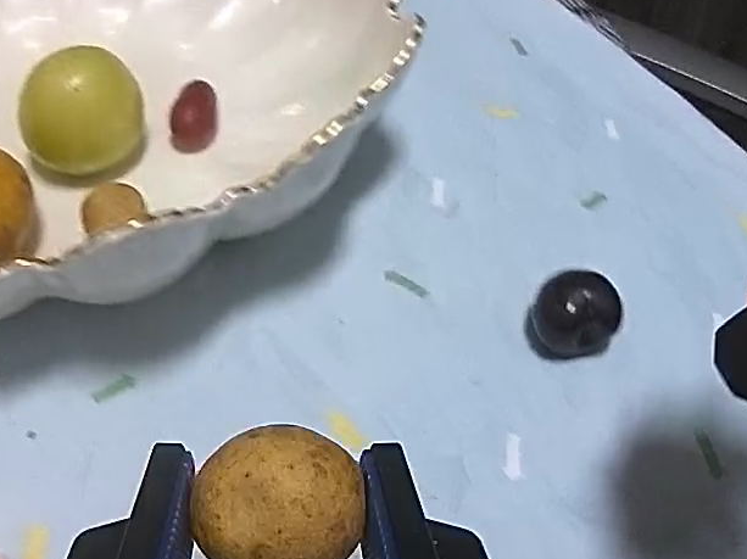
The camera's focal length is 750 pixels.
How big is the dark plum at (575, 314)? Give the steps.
True span ≈ 3.1 cm
Edges: (553, 360), (597, 272)
Span in the image = √((597 - 553)² + (360 - 272)²) = 98 px
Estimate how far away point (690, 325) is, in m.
0.232
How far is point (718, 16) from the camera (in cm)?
41.7
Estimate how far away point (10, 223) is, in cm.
22.5
